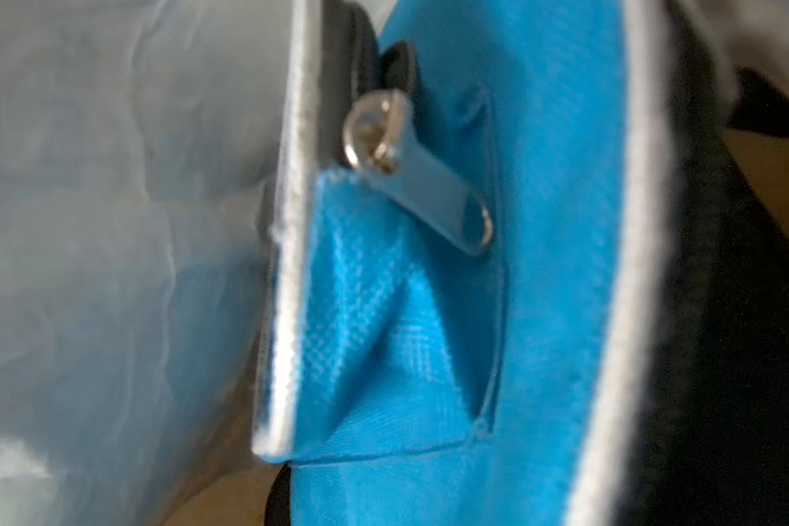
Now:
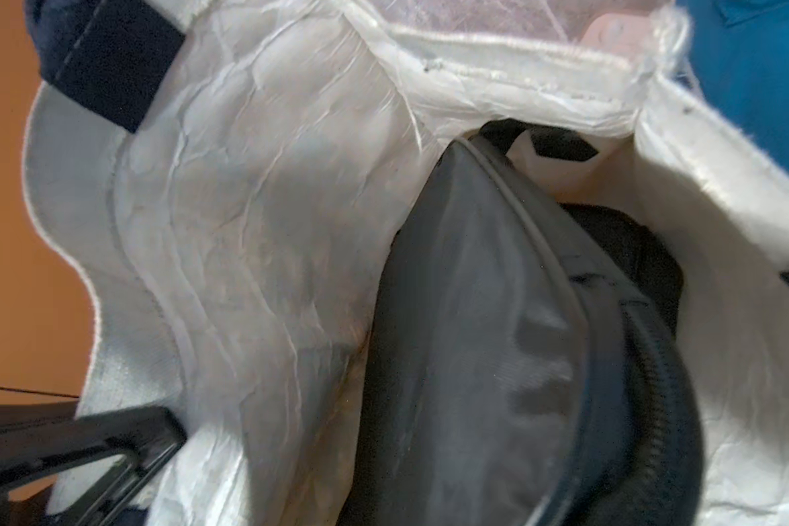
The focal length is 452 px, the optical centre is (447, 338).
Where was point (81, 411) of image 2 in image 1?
moved
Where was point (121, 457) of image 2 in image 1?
moved
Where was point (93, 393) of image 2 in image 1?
moved
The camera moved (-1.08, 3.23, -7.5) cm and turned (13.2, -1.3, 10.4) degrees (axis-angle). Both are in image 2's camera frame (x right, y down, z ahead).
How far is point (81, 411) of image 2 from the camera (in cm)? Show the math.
Match in image 1: it moved, so can't triangulate
Estimated depth ≈ 13.8 cm
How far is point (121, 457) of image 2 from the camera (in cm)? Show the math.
Match in image 1: it moved, so can't triangulate
Estimated depth ≈ 14.5 cm
